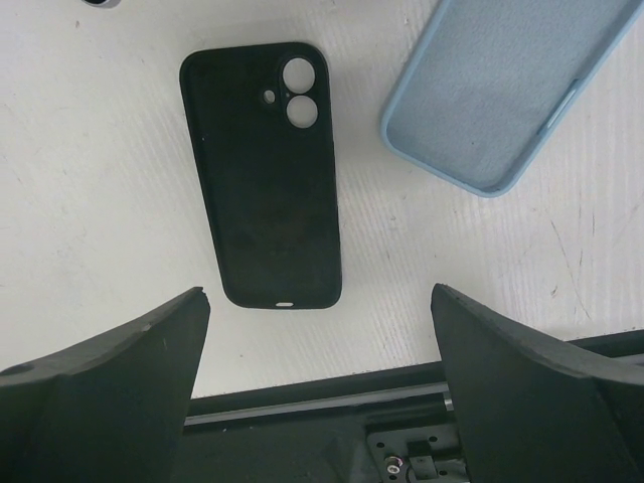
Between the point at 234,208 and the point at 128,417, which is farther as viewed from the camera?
the point at 234,208

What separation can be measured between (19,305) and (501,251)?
1.108 ft

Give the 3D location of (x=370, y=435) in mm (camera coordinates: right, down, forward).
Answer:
(37, 148, 306)

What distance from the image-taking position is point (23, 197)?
0.247 metres

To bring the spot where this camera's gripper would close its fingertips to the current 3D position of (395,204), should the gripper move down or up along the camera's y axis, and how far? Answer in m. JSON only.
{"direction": "up", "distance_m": 0.041}

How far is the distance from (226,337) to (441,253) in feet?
0.521

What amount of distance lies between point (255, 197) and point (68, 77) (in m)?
0.118

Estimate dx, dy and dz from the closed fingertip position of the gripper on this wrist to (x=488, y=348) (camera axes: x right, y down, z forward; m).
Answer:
(0.043, 0.008, -0.052)

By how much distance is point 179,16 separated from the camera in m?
0.189

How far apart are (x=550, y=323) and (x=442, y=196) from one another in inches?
4.39

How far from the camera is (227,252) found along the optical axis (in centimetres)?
24.3

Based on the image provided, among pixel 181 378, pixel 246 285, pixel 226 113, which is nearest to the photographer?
pixel 181 378

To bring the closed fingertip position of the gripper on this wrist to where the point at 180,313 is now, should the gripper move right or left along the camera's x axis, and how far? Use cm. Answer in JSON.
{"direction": "left", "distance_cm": 4.2}

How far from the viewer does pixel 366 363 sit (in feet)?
0.904

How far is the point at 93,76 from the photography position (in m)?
0.208

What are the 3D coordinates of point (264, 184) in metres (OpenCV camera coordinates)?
(-0.033, -0.035, 0.219)

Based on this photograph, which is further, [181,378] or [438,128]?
[438,128]

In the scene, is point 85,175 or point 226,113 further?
point 85,175

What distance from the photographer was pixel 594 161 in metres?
0.196

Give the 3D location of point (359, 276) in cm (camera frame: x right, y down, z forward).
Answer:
(2.3, 1.8, 24.4)

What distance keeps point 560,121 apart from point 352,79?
0.104m

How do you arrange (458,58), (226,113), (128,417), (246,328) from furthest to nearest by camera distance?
1. (246,328)
2. (226,113)
3. (458,58)
4. (128,417)

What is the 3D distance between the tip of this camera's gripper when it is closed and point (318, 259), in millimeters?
89

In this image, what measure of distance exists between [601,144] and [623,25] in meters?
0.052

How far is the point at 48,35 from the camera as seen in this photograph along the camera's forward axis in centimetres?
20.1

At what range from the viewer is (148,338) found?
0.322 ft

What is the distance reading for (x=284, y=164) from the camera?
21.3cm
